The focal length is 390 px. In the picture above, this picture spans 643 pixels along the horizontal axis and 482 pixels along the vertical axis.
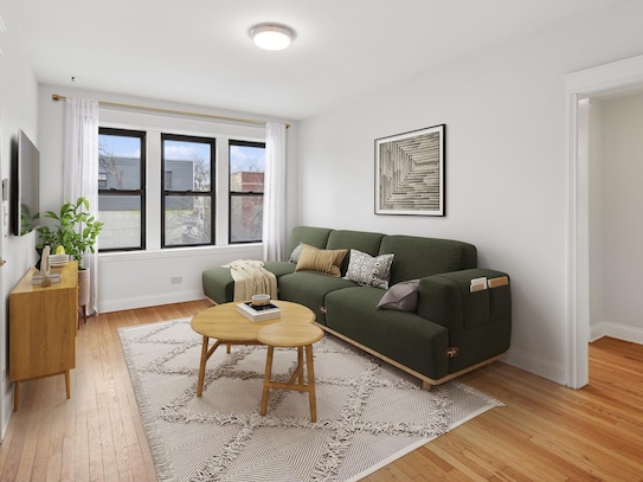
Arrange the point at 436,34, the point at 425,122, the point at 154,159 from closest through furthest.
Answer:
the point at 436,34, the point at 425,122, the point at 154,159

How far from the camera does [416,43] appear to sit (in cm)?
308

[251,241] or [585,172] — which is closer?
[585,172]

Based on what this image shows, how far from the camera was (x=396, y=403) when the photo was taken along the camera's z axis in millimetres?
2457

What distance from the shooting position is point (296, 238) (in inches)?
210

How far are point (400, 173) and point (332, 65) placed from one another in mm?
1243

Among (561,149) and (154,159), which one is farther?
(154,159)

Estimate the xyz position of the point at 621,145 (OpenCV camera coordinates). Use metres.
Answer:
(2.75, -0.88, 3.63)

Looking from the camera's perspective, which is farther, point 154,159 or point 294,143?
point 294,143

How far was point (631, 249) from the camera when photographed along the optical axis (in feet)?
11.8

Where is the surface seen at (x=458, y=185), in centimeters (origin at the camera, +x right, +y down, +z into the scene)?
(121, -49, 347)

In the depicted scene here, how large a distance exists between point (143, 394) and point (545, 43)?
369cm

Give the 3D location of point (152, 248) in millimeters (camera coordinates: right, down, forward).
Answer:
(-2111, 90, 4844)

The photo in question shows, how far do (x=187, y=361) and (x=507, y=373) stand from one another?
2449 millimetres

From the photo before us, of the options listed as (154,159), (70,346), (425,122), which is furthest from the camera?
(154,159)

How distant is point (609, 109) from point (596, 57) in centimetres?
144

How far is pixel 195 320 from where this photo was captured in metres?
2.65

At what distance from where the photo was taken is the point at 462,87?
341 centimetres

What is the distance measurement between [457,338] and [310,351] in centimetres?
101

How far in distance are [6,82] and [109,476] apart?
2321 millimetres

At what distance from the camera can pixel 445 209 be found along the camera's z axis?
11.8 ft

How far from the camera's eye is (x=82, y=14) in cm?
266

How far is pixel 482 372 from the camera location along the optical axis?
9.66ft
